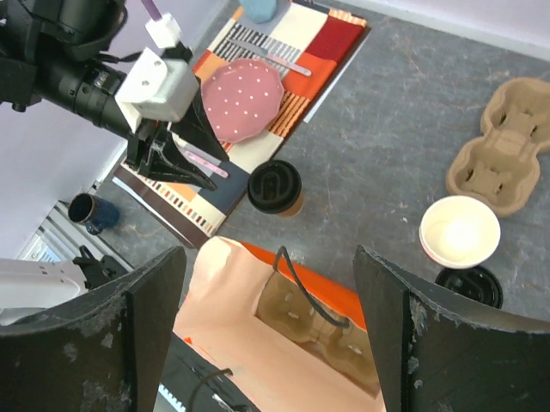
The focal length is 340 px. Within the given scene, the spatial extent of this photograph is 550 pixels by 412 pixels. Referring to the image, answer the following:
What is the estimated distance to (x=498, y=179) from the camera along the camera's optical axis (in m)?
0.50

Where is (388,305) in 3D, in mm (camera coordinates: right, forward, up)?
(36, 105, -31)

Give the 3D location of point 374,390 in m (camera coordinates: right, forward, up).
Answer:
(0.139, 0.458, -0.254)

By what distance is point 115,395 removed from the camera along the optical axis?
84 millimetres

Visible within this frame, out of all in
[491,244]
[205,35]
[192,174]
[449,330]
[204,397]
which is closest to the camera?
[449,330]

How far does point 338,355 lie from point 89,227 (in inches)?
20.62

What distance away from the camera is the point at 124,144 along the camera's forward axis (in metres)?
0.77

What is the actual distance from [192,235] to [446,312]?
0.61 meters

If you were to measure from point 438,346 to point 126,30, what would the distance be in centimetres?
84.1

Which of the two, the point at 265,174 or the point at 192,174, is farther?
the point at 265,174

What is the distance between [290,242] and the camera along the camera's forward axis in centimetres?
59.5

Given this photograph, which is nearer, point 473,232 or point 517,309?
point 473,232

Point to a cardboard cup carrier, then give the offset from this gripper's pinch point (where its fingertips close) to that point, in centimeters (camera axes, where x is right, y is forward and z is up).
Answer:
(503, 159), offset (33.7, 33.6, 9.0)

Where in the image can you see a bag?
[267,257]

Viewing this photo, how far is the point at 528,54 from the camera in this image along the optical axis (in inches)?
22.14

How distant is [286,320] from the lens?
54.0 centimetres

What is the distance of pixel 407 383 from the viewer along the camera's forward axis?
0.09 metres

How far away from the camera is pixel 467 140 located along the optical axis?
554mm

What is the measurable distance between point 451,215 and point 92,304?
0.44 metres
